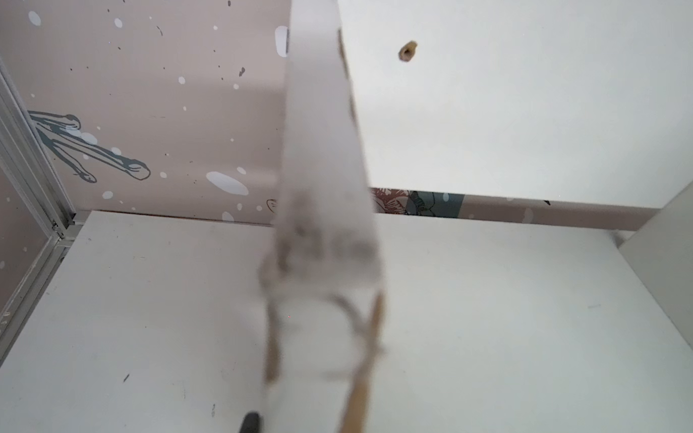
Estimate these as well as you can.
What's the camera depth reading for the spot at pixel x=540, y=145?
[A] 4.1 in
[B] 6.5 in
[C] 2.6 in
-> [B] 6.5 in
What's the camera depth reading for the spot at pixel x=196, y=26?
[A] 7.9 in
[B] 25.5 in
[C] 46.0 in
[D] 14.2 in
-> [D] 14.2 in
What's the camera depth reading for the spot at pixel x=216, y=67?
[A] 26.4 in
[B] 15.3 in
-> [B] 15.3 in
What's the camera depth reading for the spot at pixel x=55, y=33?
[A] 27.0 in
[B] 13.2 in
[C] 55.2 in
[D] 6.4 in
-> [B] 13.2 in
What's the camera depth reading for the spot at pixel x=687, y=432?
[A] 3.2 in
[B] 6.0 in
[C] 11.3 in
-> [B] 6.0 in
